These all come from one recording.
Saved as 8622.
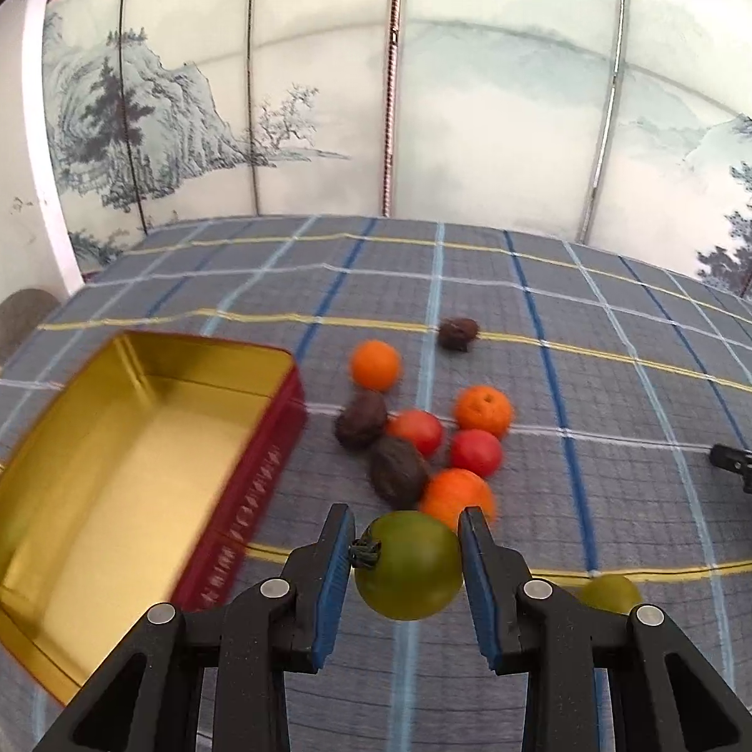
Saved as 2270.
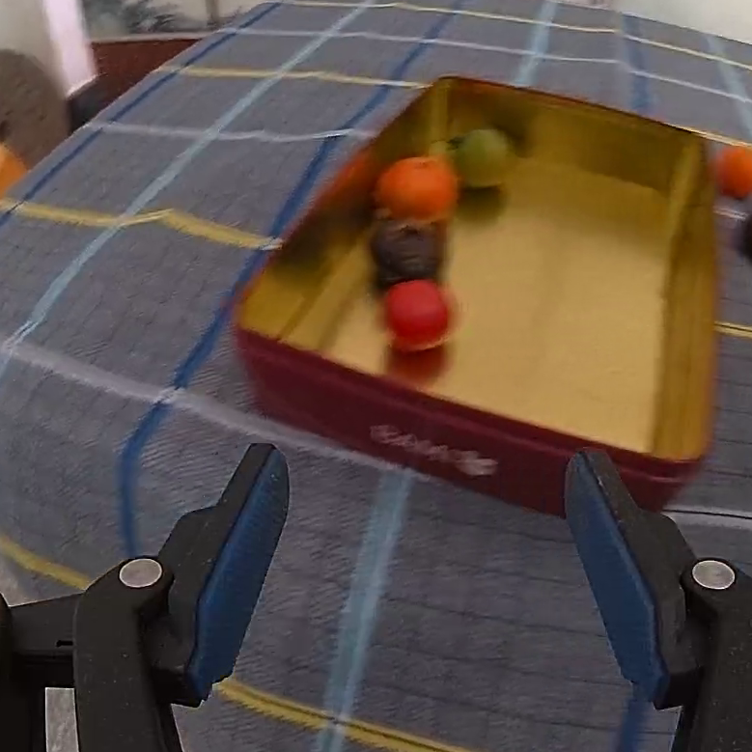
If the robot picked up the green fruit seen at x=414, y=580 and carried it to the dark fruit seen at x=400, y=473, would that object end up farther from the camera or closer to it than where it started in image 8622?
Farther
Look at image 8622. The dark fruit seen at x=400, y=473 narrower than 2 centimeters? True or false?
False
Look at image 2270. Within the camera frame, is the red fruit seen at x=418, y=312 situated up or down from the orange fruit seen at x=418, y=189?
Down
